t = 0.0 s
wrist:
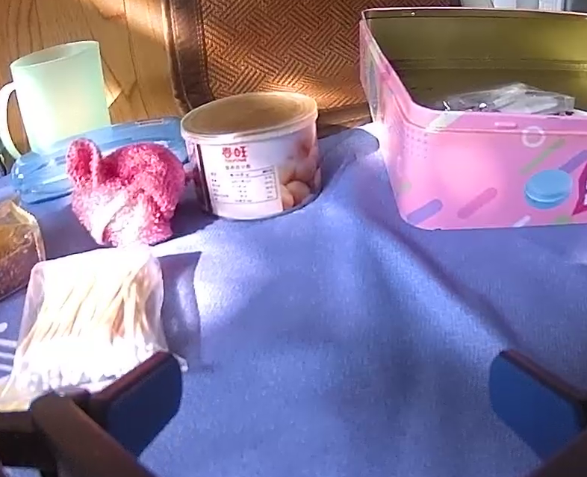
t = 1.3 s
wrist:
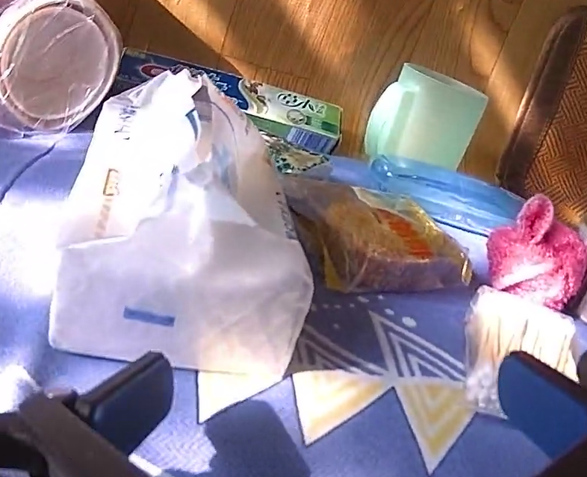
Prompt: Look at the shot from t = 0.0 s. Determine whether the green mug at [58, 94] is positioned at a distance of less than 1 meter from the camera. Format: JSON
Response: {"result": true}

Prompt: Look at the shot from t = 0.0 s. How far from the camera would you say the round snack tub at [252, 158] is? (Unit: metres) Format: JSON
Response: {"result_m": 0.316}

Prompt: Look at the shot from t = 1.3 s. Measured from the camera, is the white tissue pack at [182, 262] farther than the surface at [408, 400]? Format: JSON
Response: {"result": false}

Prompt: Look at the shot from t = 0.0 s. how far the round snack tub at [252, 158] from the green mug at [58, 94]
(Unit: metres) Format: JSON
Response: {"result_m": 0.210}

